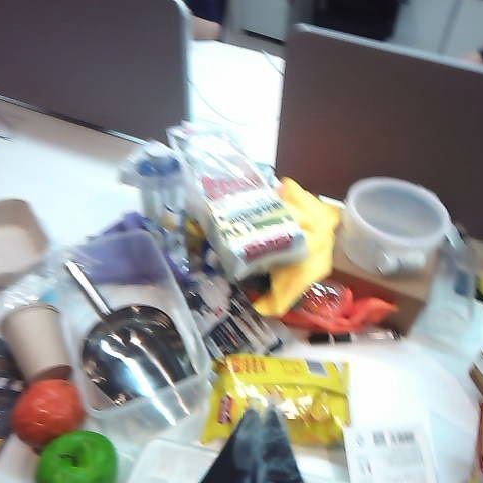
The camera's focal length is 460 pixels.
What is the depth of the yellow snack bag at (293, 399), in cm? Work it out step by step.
True size ≈ 17.3 cm
Edge pixels: (211, 398), (347, 400)
Size in the image = sqrt((347 - 211)^2 + (400 - 398)^2) = 136 px
Distance = focal length * true size / size in the image = 460 * 17.3 / 136 = 58.5 cm
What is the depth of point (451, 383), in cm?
67.3
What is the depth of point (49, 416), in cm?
50.3
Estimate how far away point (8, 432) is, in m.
0.542
